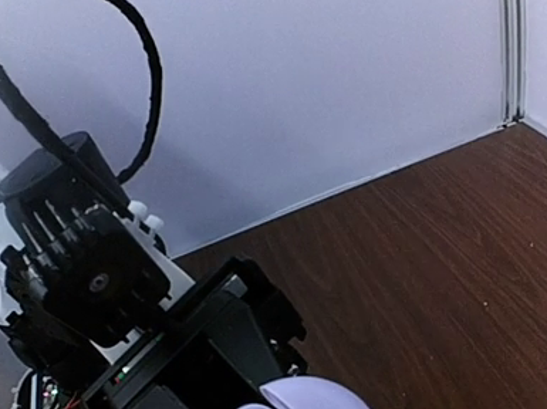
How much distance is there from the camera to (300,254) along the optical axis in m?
0.611

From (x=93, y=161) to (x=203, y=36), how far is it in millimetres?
395

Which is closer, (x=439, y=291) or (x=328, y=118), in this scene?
(x=439, y=291)

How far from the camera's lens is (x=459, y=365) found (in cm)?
43.1

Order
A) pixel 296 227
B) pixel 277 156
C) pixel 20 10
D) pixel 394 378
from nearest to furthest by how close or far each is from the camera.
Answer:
pixel 394 378 → pixel 20 10 → pixel 296 227 → pixel 277 156

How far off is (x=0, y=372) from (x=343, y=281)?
18.87 inches

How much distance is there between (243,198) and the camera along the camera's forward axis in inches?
28.06

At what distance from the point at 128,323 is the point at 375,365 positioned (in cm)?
35.5

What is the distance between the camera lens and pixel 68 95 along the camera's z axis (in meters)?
0.561

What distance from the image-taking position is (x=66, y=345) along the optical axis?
45.7cm

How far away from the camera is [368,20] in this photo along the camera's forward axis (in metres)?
0.632

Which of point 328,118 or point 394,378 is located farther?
point 328,118

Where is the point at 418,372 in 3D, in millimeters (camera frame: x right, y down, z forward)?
(141, 164, 437)

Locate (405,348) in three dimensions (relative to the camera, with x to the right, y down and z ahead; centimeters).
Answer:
(13.5, 14.7, 46.5)

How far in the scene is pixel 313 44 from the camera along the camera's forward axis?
0.627 metres

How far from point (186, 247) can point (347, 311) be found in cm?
27.5

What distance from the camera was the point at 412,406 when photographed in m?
0.410

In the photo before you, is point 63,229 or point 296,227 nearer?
point 63,229

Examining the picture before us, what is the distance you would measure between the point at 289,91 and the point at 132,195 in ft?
0.849

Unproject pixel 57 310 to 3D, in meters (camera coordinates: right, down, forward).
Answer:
(-0.065, 0.031, 0.133)

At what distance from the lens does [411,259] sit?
21.99 inches

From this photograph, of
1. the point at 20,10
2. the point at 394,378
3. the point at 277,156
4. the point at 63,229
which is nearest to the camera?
the point at 63,229

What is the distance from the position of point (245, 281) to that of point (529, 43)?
699 millimetres
